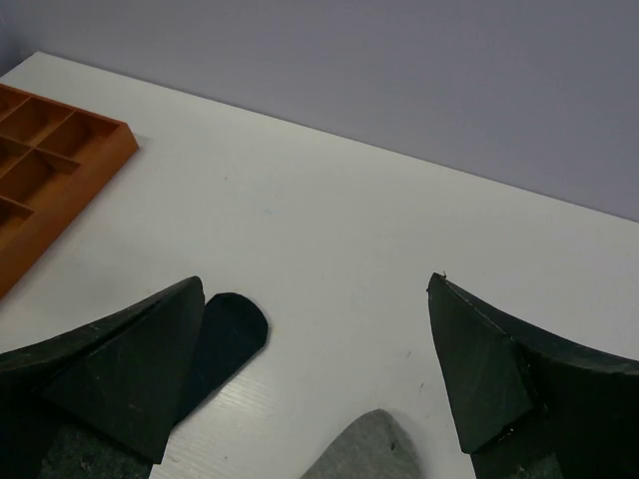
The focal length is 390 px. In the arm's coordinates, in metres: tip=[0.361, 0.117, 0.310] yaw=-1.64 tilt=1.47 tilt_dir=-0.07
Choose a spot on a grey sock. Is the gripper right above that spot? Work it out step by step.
Grey sock: pixel (373, 449)
Where the gripper would land: (322, 422)
Gap right in the image ≈ 0.049 m
Gap up in the image ≈ -0.027 m
Image right, in the arm's axes = (cos(yaw), sin(yaw)) = (cos(-1.64), sin(-1.64)) = (-0.069, -0.998)
Image up, in the arm's axes = (-sin(yaw), cos(yaw)) = (0.998, -0.069)
Move = gap right × image right + gap up × image up = 0.049 × (-0.069, -0.998) + (-0.027) × (0.998, -0.069) = (-0.030, -0.047) m
Goal = tip + move = (0.361, 0.117) + (-0.030, -0.047) = (0.331, 0.070) m
Length of the move = √((-0.030)² + (-0.047)²) = 0.056 m
Lined up (within 0.02 m)? 0.056 ≥ 0.02, so no
